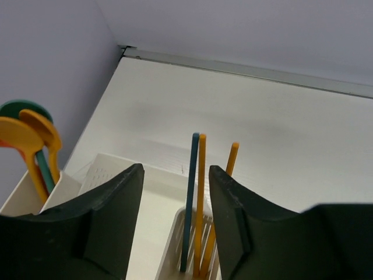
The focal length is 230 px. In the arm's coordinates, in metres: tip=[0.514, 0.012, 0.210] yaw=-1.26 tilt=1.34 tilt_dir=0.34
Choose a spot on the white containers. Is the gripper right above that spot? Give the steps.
White containers: at (172, 236)
Where the gripper would land: (196, 214)
Error right in the picture ≈ -0.011 m
Error up in the picture ≈ -0.037 m
Picture right, in the arm's axes = (cos(yaw), sin(yaw)) = (cos(-1.26), sin(-1.26)) = (0.306, -0.952)
Picture up, in the arm's axes = (-sin(yaw), cos(yaw)) = (0.952, 0.306)
Move = error right × picture right + error up × picture up = -0.011 × (0.306, -0.952) + (-0.037) × (0.952, 0.306) = (-0.039, -0.001) m
Goal = tip + move = (0.514, 0.012) + (-0.039, -0.001) = (0.475, 0.011) m
Distance to move = √((-0.039)² + (-0.001)²) = 0.039 m
Lined up (within 0.02 m)? 0.039 ≥ 0.02, so no
